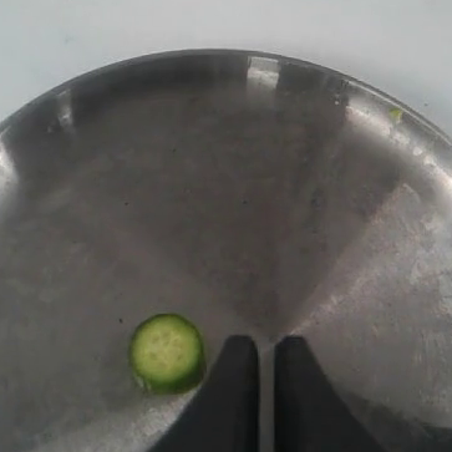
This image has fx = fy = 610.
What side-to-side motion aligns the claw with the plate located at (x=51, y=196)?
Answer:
82 mm to the left
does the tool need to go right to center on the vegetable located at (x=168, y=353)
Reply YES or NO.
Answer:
NO
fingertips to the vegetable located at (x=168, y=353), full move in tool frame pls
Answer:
34 mm to the left, 48 mm down, 84 mm forward
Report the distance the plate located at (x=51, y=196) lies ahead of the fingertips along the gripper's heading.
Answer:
122 mm
